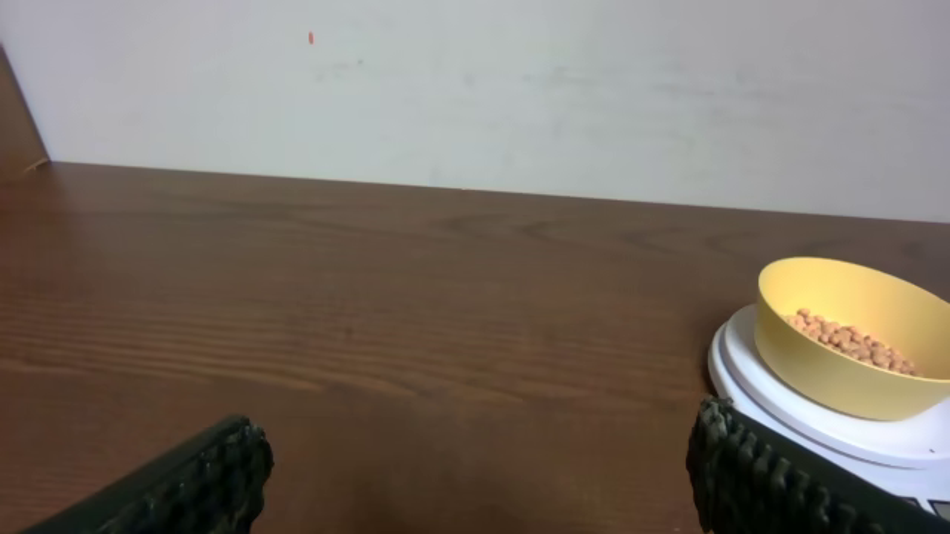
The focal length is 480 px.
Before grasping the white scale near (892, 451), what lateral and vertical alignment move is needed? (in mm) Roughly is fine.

right 225 / down 131

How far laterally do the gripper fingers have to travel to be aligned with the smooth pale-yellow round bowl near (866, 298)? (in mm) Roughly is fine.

right 266

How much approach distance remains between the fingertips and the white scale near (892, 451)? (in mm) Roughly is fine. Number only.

119

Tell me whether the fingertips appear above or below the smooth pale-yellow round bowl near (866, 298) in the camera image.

below

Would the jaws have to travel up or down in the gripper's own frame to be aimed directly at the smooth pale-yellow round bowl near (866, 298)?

down

